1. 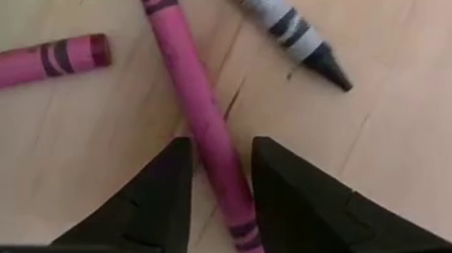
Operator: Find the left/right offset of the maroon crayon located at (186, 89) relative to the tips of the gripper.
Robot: left: 0.9 centimetres
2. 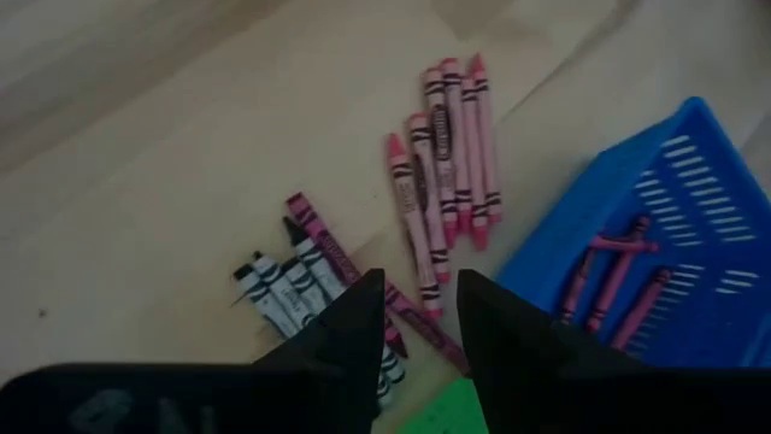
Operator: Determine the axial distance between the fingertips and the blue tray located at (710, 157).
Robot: 10.1 centimetres
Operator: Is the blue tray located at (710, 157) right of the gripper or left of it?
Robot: right
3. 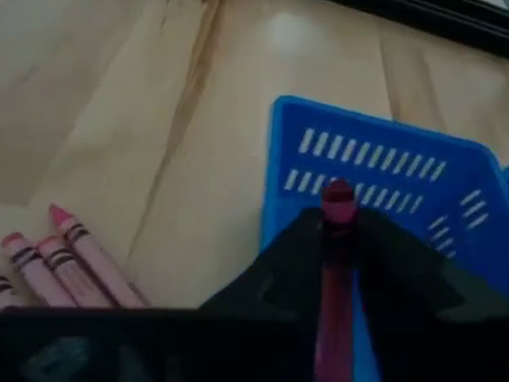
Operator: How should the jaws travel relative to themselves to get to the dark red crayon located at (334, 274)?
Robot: left: 0.3 centimetres, then down: 0.4 centimetres, then back: 1.4 centimetres
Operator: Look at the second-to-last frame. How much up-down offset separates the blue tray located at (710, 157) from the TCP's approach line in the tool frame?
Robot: up: 1.9 centimetres
